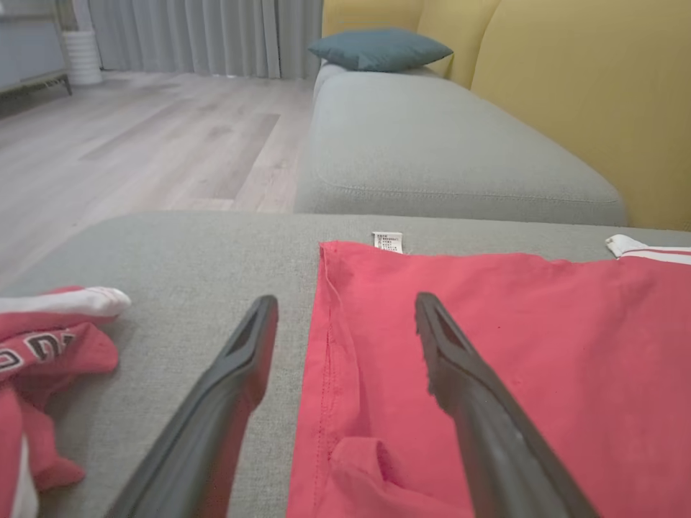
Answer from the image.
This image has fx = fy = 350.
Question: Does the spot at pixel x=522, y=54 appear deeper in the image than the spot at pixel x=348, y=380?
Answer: Yes

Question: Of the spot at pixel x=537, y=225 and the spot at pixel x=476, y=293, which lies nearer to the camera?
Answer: The spot at pixel x=476, y=293

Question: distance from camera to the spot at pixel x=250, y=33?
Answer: Roughly 125.4 inches

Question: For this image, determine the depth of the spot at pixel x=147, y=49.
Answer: Roughly 127.2 inches

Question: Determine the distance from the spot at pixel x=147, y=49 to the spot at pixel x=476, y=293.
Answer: Roughly 159.1 inches

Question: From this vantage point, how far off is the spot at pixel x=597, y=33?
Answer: Roughly 29.4 inches

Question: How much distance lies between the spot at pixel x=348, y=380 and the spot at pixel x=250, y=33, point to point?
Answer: Roughly 147.6 inches

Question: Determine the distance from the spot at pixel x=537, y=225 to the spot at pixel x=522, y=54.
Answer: Roughly 36.3 inches

